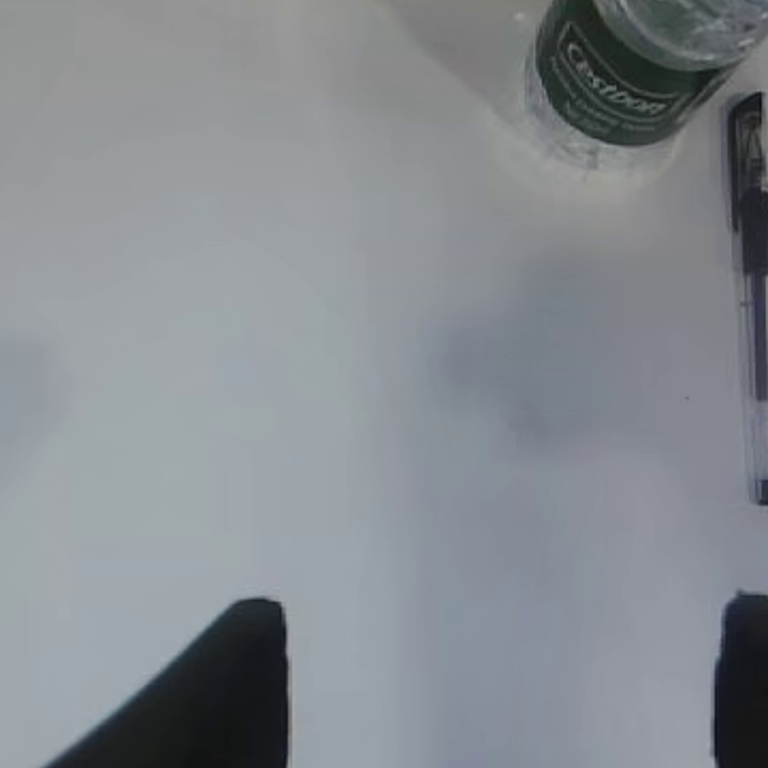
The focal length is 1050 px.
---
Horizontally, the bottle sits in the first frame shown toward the right.
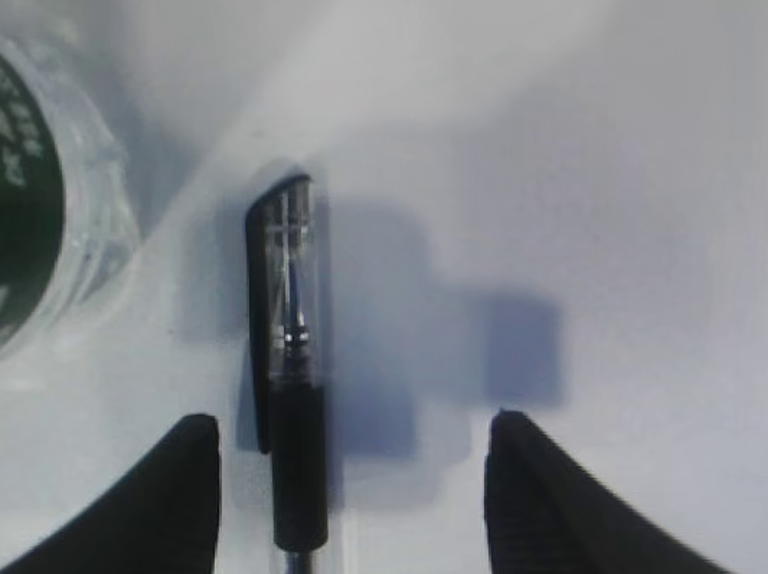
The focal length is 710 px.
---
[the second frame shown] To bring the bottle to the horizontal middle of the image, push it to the right.
